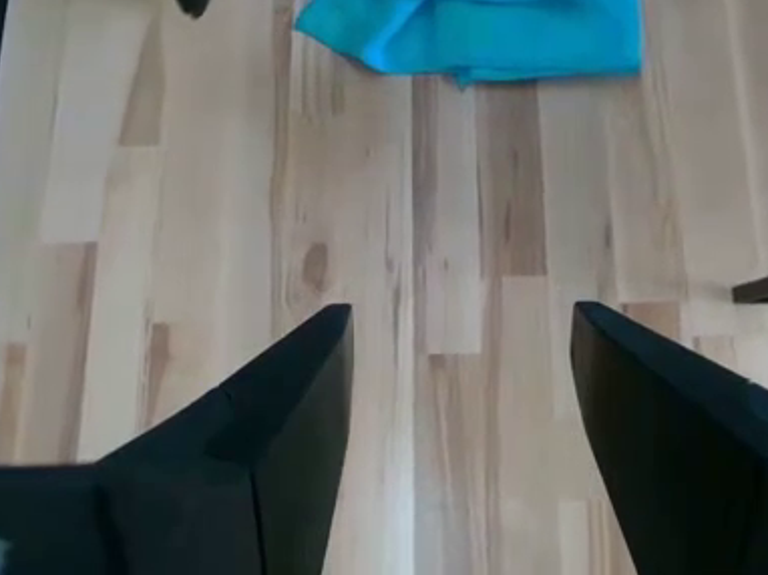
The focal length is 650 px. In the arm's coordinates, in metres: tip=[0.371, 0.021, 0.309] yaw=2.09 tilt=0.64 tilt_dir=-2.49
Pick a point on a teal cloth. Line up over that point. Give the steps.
Teal cloth: pixel (497, 3)
Where the gripper would land: (475, 381)
Gap right in the image ≈ 0.022 m
Gap up in the image ≈ 0.255 m
Image right, in the arm's axes = (cos(yaw), sin(yaw)) = (cos(2.09), sin(2.09)) = (-0.496, 0.868)
Image up, in the arm's axes = (-sin(yaw), cos(yaw)) = (-0.868, -0.496)
Move = gap right × image right + gap up × image up = 0.022 × (-0.496, 0.868) + 0.255 × (-0.868, -0.496) = (-0.232, -0.107) m
Goal = tip + move = (0.371, 0.021) + (-0.232, -0.107) = (0.139, -0.086) m
Distance to move = √((-0.232)² + (-0.107)²) = 0.255 m
Lined up before the move (within 0.02 m)? 0.255 ≥ 0.02, so no
